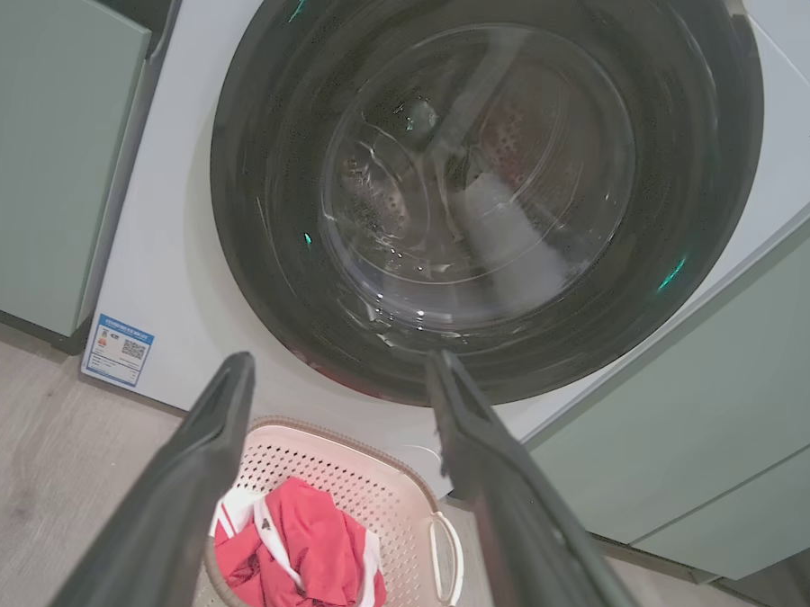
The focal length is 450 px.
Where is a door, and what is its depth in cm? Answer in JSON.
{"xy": [283, 269], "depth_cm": 46.6}
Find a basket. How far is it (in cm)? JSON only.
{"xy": [399, 476], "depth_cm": 62.3}
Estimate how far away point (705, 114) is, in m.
0.365
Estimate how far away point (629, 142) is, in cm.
40.4
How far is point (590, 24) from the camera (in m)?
0.347
